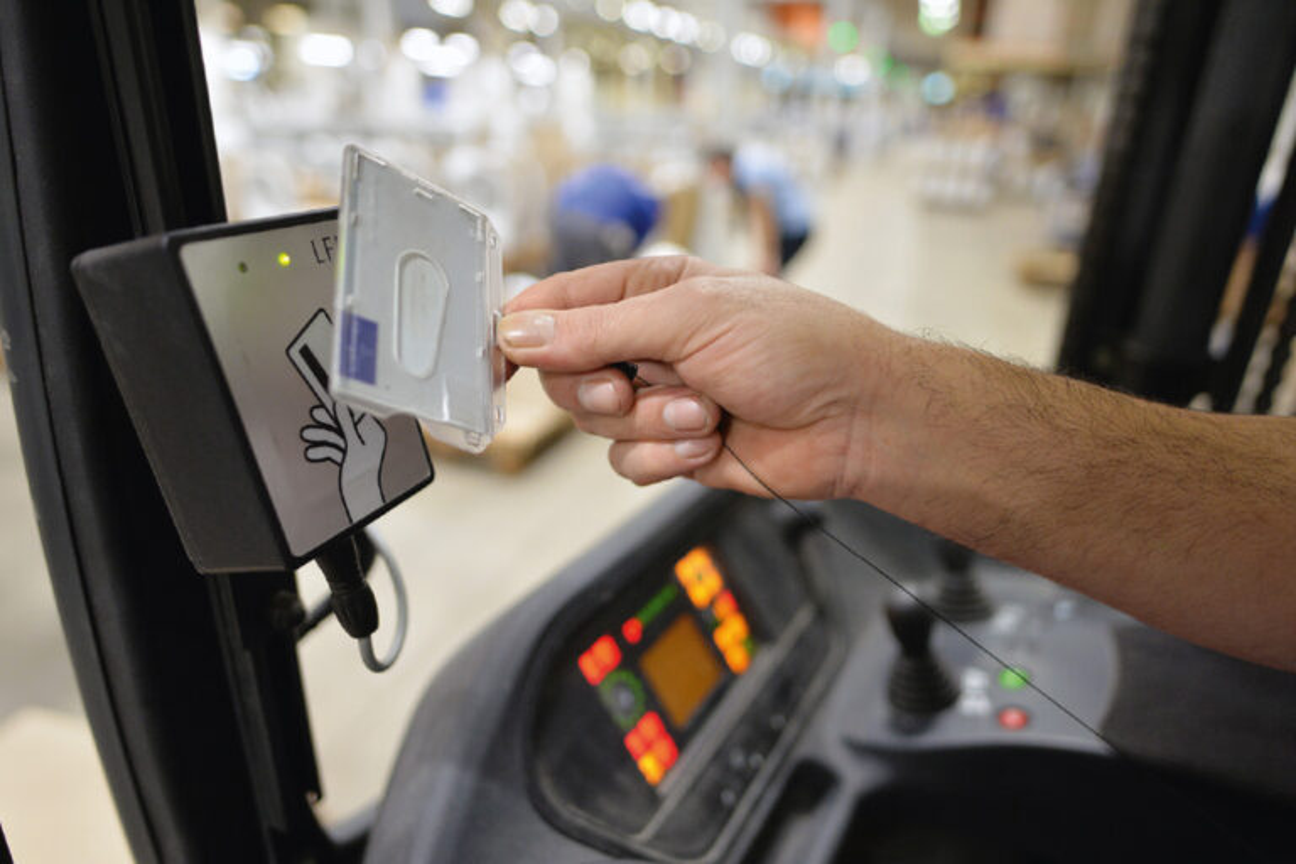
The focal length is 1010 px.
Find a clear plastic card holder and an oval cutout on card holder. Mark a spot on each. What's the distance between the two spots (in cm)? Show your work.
Clear plastic card holder: at (419, 304), depth ≈ 28.1 cm
Oval cutout on card holder: at (419, 313), depth ≈ 28.0 cm
Difference in the image plane ≈ 0.2 cm
Depth difference = 28.1 - 28.0 = 0.1 cm
Straight-line distance = √(difference in the image plane² + depth difference²) = √(0.2² + 0.1²) = 0.2 cm
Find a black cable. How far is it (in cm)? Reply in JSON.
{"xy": [348, 588], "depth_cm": 31.4}
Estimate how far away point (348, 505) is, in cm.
29.0
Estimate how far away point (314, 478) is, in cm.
27.7
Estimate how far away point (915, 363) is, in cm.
36.6
